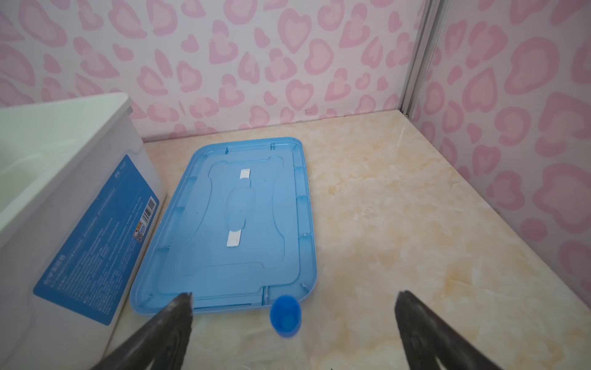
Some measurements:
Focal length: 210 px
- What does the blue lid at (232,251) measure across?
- About 251 mm.
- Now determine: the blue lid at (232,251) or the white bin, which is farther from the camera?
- The blue lid.
